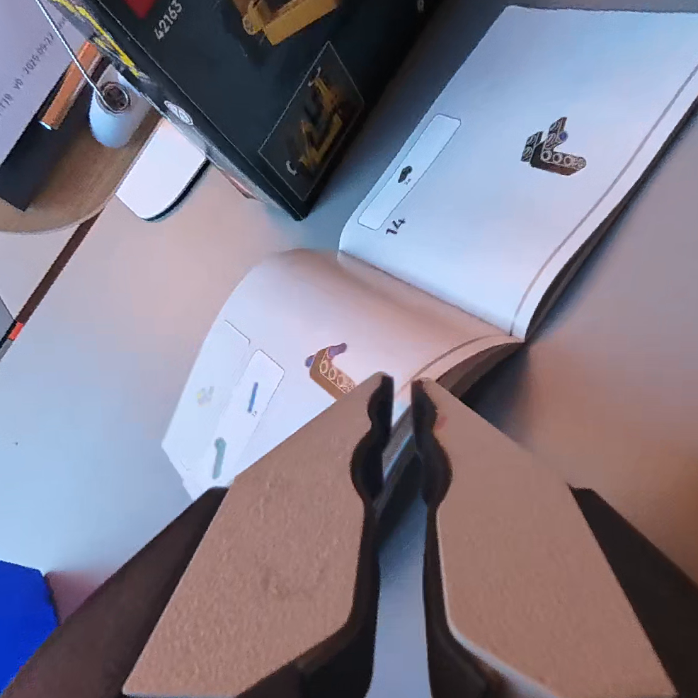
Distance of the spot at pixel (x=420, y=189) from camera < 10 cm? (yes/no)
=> no
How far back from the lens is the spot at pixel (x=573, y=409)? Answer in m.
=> 0.156 m
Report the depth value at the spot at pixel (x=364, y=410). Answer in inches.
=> 4.5 in
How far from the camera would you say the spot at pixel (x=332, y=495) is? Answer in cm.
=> 9.1 cm
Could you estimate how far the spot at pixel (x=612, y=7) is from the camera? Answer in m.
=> 0.218 m
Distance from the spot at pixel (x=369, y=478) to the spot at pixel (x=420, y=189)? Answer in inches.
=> 6.0 in
